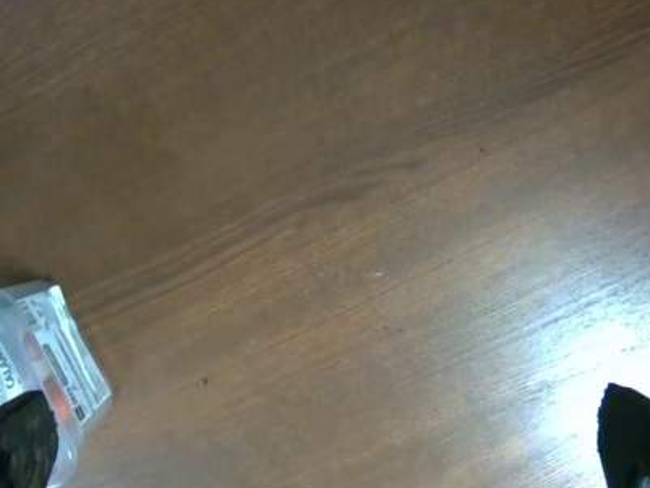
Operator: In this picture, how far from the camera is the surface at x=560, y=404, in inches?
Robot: roughly 16 inches
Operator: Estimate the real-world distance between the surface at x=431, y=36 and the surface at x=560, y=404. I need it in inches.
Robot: roughly 12 inches
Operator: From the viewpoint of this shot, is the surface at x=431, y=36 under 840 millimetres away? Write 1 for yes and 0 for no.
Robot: 1
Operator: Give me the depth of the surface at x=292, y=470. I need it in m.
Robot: roughly 0.41 metres
